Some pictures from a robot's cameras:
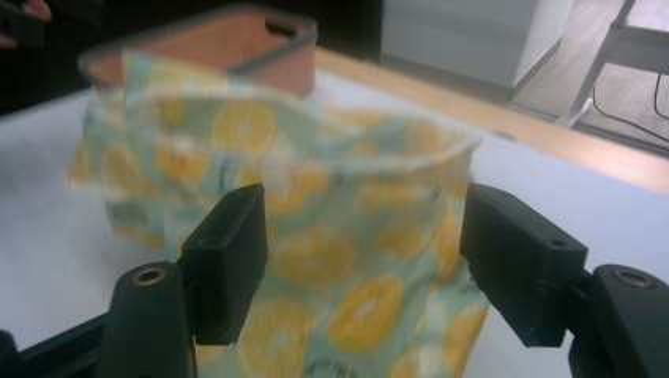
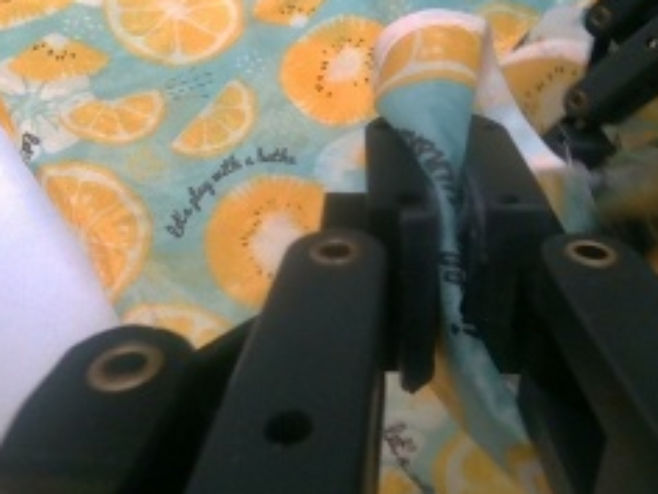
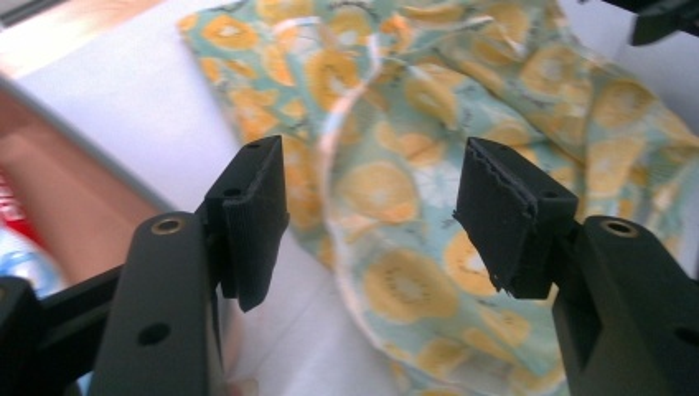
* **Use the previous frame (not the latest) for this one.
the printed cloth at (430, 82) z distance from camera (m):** 0.11
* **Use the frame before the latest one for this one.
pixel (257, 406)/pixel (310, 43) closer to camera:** pixel (257, 406)
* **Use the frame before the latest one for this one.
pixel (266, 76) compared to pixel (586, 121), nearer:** pixel (586, 121)
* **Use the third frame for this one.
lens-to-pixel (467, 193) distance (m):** 0.11
